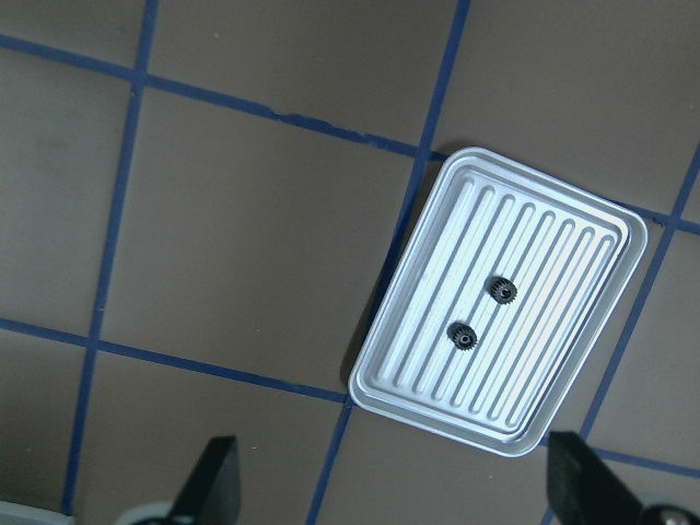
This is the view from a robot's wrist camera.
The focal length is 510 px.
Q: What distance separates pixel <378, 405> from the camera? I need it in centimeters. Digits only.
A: 48.1
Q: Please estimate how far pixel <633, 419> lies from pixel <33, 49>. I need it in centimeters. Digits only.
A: 63.6
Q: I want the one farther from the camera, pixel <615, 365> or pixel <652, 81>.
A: pixel <615, 365>
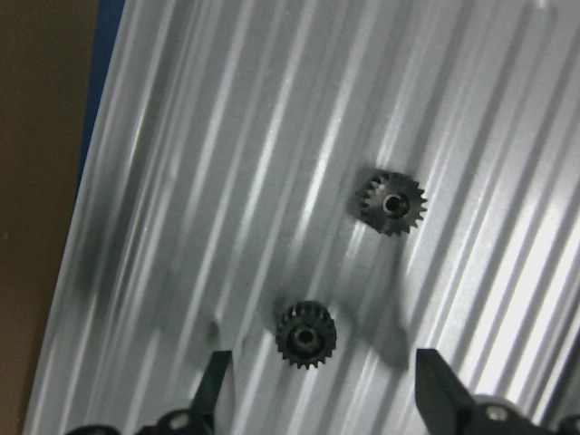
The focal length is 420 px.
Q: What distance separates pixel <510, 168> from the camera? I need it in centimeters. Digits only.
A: 14.8
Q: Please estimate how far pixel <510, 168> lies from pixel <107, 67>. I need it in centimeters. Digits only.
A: 14.5
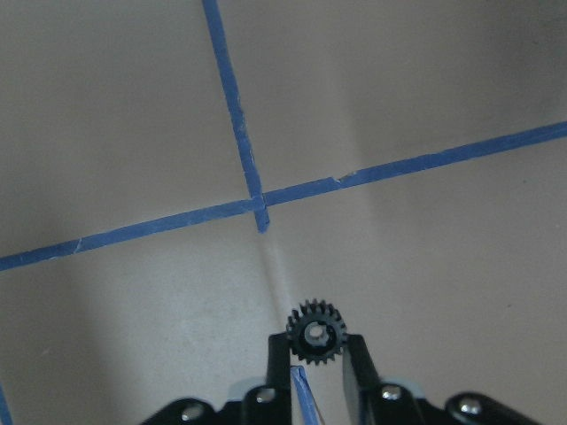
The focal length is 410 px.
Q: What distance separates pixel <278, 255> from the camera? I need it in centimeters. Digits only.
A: 29.1
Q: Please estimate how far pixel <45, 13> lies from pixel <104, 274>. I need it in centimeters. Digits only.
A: 19.0
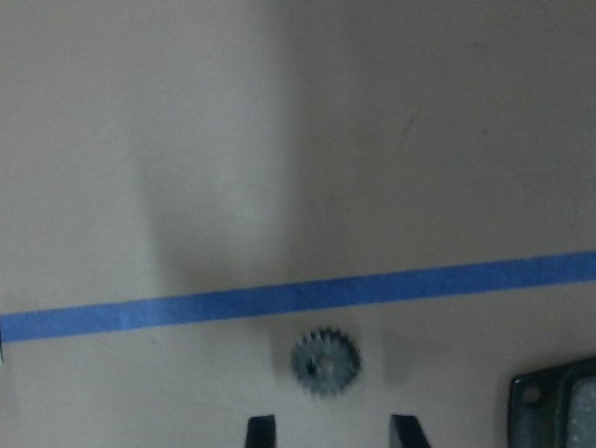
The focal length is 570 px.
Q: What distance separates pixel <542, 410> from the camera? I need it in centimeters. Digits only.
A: 18.8
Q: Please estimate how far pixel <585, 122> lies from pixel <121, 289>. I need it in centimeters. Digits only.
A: 15.8
